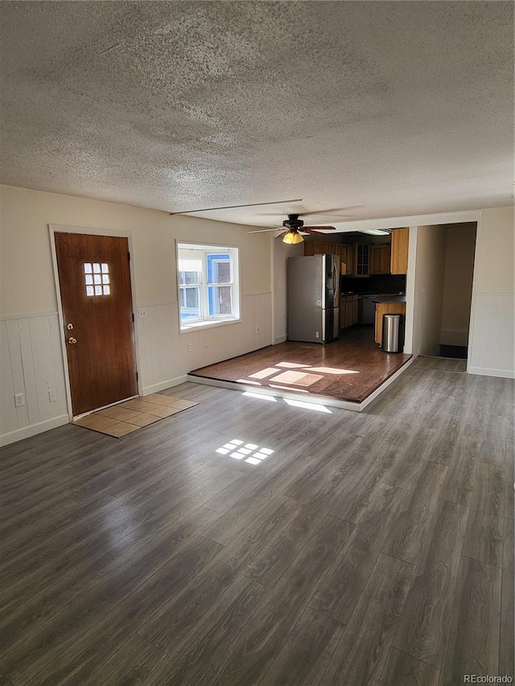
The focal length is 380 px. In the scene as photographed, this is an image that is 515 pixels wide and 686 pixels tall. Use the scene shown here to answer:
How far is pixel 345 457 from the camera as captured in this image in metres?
3.34

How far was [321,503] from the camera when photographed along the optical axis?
269cm

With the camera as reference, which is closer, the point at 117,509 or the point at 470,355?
the point at 117,509

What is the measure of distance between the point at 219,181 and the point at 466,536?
337 cm

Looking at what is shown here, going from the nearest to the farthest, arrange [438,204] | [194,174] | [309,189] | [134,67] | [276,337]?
[134,67] < [194,174] < [309,189] < [438,204] < [276,337]

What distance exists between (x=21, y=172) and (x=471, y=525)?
4.25m

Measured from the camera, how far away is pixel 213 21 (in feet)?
4.17

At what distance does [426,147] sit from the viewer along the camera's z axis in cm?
265

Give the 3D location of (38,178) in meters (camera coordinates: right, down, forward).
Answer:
(-1.91, -1.44, 3.29)

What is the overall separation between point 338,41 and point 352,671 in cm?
249

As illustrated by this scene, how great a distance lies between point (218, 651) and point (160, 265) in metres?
4.50

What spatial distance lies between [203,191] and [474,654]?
13.0ft

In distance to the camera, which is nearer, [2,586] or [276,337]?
[2,586]

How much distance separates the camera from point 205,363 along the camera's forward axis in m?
6.24

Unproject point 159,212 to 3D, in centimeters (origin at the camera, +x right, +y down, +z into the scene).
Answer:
(-134, -178, 515)

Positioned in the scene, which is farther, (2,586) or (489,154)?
(489,154)

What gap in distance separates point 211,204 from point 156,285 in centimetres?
136

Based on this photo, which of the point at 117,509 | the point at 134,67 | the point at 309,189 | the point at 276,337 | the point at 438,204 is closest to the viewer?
the point at 134,67

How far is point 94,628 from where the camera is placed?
5.81 ft

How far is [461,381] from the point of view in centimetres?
550

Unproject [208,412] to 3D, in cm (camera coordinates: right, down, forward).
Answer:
(-59, 83, 449)

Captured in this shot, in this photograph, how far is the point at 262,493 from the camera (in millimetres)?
2832

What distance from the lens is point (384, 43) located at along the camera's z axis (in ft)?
4.71
